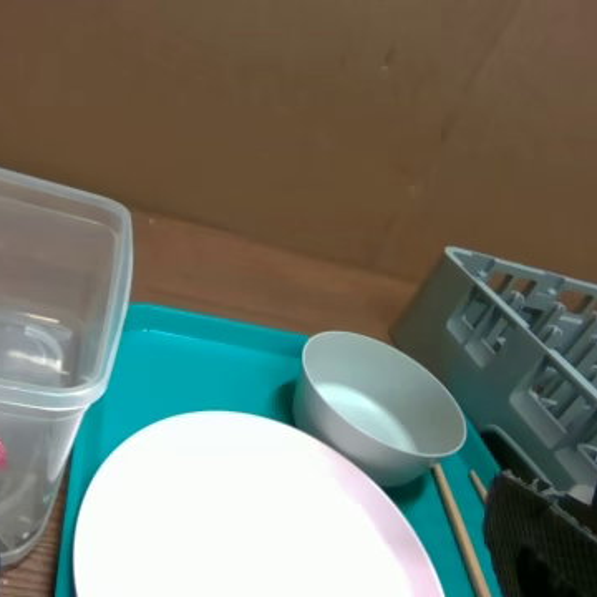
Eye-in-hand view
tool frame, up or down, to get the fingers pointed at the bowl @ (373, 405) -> down
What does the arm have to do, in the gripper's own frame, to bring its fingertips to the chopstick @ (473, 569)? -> right 14.3 cm; down 20.8 cm; forward 14.2 cm
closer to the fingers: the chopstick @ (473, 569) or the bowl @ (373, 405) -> the chopstick
